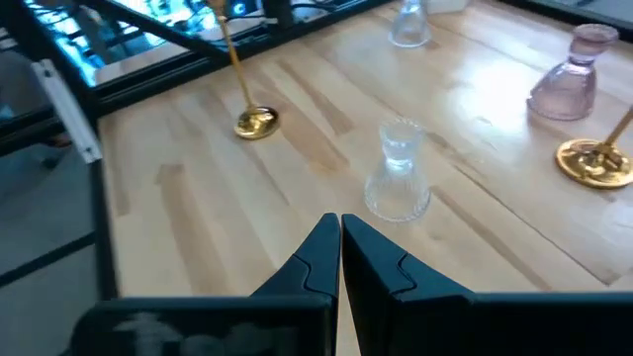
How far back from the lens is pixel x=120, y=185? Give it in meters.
0.408 meters.
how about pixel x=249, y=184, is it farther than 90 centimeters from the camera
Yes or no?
No.
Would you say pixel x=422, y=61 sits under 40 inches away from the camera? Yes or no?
Yes.
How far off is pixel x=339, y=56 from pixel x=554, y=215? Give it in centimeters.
38.5 centimeters.
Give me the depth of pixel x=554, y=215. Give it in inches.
11.9 inches.
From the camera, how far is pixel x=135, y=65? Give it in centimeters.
61.5 centimeters.
